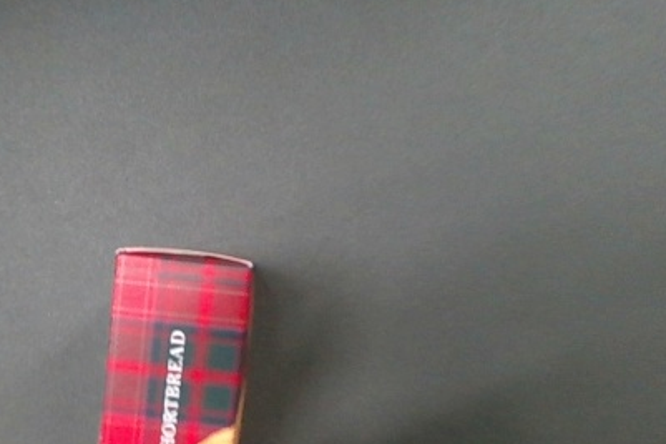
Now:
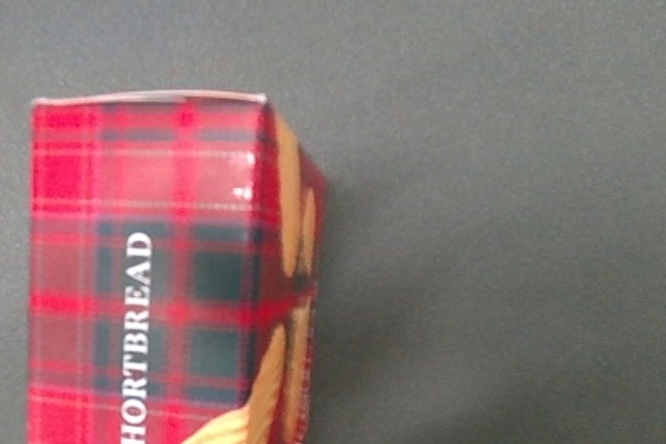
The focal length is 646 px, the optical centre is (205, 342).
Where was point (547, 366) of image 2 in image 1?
[402, 402]
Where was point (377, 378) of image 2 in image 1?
[284, 404]
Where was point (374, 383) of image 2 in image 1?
[281, 408]
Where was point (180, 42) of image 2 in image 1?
[153, 160]
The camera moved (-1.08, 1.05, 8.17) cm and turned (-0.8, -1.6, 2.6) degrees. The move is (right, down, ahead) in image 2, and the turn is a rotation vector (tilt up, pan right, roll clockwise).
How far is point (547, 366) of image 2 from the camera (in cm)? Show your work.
In image 1: (402, 402)
Lens distortion: small
With the camera's turn undone = (402, 402) rotated by (0.8, 1.6, -2.6) degrees = (424, 384)
Parallax in x = 424 - 547 = -123 px
Pixels from centre = 424 - 205 = 219 px
Depth = (focal length · move right - pixels from centre · move ahead) / parallax = (646 · (-1.08) - 219 · 8.17) / (-123) = (-697.68 - 1789.23) / (-123) = -2486.91 / (-123) = 20.2 cm
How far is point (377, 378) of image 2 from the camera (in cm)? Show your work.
In image 1: (284, 404)
Lens distortion: small
With the camera's turn undone = (284, 404) rotated by (0.8, 1.6, -2.6) degrees = (305, 391)
Parallax in x = 305 - 377 = -72 px
Pixels from centre = 305 - 205 = 100 px
Depth = (focal length · move right - pixels from centre · move ahead) / parallax = (646 · (-1.08) - 100 · 8.17) / (-72) = (-697.68 - 817) / (-72) = -1514.68 / (-72) = 21.0 cm
